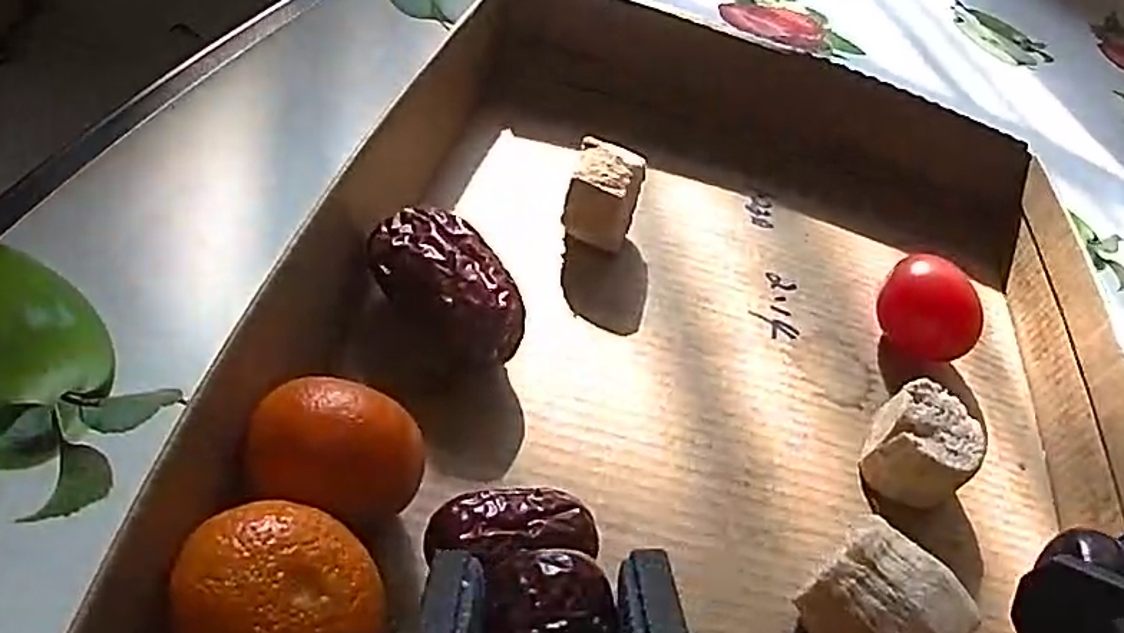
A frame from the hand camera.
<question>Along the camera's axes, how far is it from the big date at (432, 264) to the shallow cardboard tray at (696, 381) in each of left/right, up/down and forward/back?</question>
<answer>6.1 cm to the right / 2.6 cm down / 2.3 cm forward</answer>
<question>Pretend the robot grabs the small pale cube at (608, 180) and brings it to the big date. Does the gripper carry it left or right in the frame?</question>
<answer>left</answer>
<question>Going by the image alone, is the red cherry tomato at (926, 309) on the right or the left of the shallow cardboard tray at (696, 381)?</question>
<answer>right</answer>
